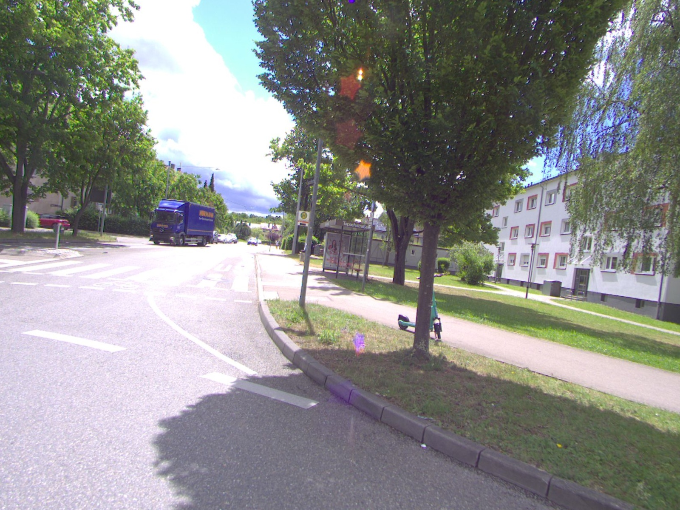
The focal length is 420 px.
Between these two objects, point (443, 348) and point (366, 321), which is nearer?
point (443, 348)

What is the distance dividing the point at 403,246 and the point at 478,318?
1141cm

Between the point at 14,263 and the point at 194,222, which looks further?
the point at 194,222

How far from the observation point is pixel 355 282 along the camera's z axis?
17.0 m

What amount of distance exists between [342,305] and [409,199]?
5735mm

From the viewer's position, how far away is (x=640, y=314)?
79.9ft

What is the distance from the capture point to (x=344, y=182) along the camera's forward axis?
22.6 metres

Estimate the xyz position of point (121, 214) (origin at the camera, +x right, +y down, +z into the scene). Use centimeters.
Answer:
(-2679, -472, 5200)

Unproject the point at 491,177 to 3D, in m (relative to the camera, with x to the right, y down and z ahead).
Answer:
(1.82, -0.89, 5.06)

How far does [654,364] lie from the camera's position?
7943mm

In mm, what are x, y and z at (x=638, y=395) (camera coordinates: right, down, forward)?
(4193, 1896, 5799)

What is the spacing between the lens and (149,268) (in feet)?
52.1

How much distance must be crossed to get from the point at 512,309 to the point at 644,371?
10.5 meters

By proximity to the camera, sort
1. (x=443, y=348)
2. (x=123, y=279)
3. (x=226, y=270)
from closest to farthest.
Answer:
(x=443, y=348) → (x=123, y=279) → (x=226, y=270)

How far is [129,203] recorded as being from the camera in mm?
49708

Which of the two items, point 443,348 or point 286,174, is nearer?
point 443,348

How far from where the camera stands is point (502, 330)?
9.70 meters

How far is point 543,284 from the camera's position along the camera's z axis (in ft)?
122

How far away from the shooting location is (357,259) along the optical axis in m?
22.5

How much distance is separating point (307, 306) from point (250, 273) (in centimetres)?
923

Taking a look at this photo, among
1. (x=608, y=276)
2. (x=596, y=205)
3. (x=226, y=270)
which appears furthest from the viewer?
(x=608, y=276)

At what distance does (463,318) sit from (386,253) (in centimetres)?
4114

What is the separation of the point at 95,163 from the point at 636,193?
3150 cm
